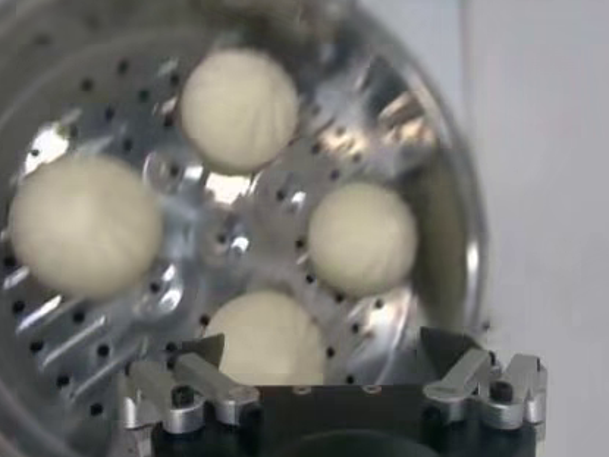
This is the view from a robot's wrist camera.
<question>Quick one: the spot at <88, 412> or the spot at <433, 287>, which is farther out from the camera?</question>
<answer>the spot at <433, 287></answer>
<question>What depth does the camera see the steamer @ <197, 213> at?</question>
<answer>0.301 metres</answer>
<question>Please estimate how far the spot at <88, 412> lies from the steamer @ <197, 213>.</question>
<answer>0.126 metres</answer>
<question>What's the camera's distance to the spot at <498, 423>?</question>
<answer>0.146 metres</answer>
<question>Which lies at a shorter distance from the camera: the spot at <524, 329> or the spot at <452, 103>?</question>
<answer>the spot at <524, 329></answer>
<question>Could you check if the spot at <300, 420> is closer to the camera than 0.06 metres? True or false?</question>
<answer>false</answer>
